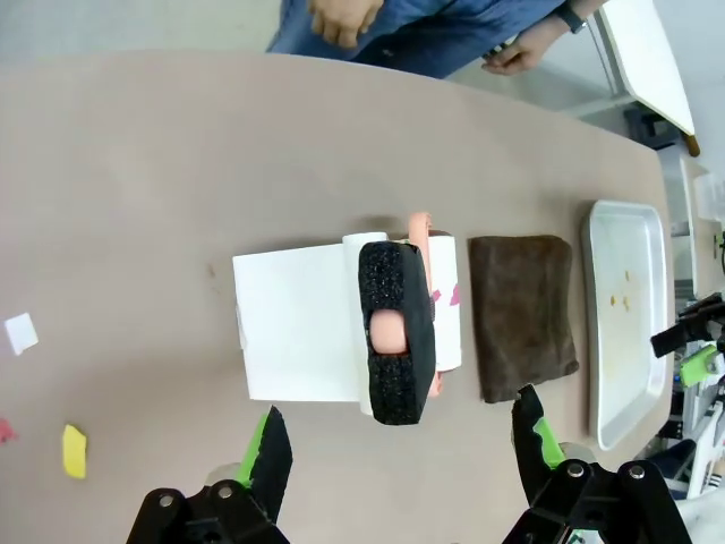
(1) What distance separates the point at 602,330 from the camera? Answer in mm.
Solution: approx. 518 millimeters
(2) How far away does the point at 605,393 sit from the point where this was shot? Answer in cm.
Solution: approx. 52.5 centimeters
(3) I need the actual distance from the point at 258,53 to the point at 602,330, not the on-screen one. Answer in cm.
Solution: approx. 54.5 centimeters
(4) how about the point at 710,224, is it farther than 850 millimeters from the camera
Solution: yep
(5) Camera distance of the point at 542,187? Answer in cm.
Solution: approx. 45.3 centimeters
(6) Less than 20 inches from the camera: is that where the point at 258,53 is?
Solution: yep
